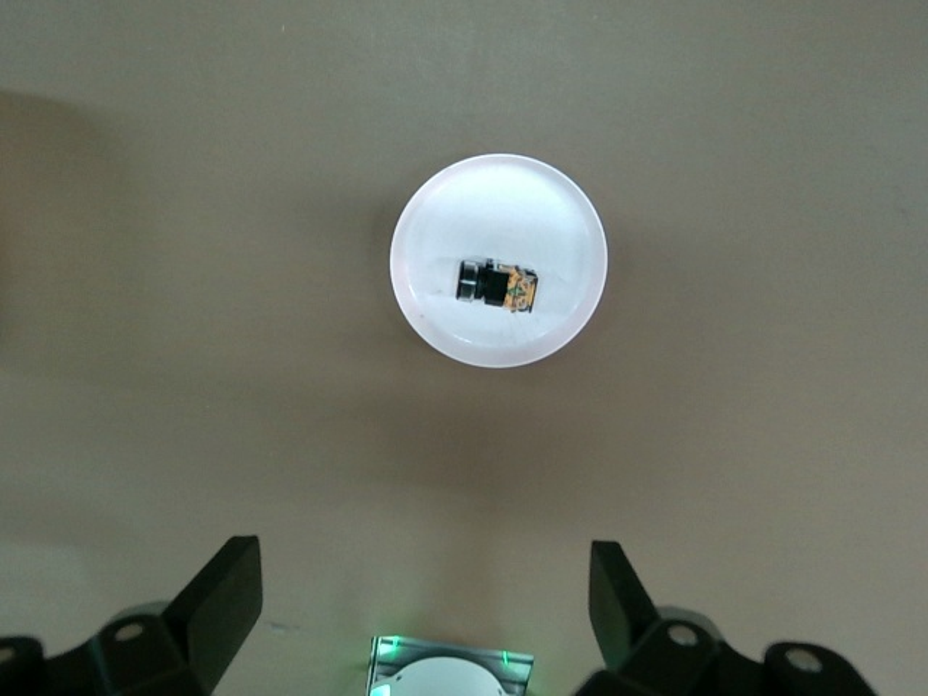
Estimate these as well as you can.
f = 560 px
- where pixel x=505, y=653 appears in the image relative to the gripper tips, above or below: below
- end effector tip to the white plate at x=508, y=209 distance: 36.3 cm
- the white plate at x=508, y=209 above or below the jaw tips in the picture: above
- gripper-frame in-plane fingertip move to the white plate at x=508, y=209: 4.8 cm right; 14.2 cm up
